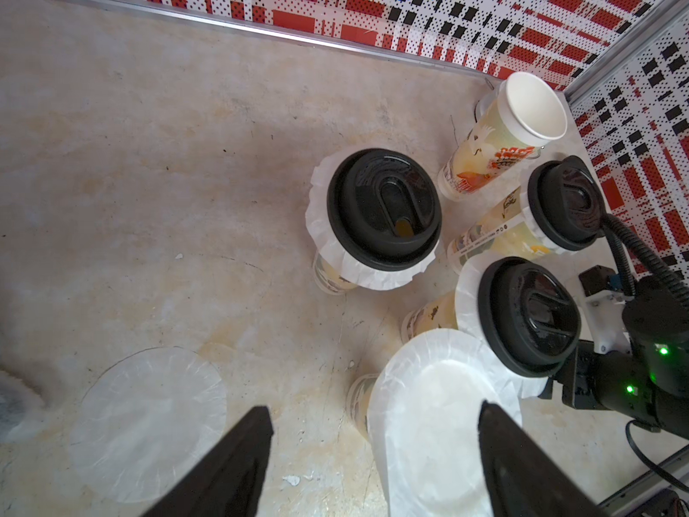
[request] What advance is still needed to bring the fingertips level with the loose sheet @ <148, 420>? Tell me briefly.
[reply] 11.2 centimetres ahead.
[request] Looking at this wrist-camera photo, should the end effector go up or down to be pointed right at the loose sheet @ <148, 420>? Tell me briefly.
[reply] Direction: down.
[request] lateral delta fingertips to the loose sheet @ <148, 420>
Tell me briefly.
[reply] Maybe 20.7 centimetres to the left.
